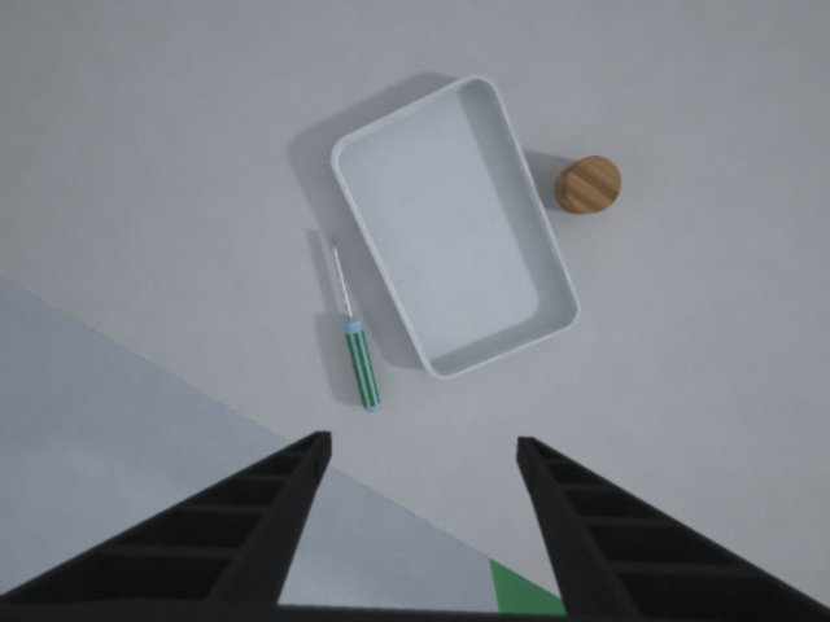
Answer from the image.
What left/right and up/down correction puts the cylinder at <588, 185> dead ahead of the jaws?
Right 9.3 cm; up 8.8 cm.
What left/right and up/down correction puts the tray at <457, 227> dead ahead of the jaws?
Right 2.0 cm; up 6.5 cm.
Give the depth of the screwdriver at <357, 344> relative to the camera.
27.1 cm.
Straight-line distance, gripper fingertips to pixel <475, 18>?
24.6 cm.
Pixel <577, 22> within 50 cm of the fingers' ends? Write 1 for yes and 0 for no.
1
What translation, sideways and vertical only, points the jaws at pixel <687, 244>?
Right 16.8 cm; up 5.4 cm.
pointing line of jaws within 2 cm of the screwdriver at <357, 344>
Write 1 for yes and 0 for no.
0
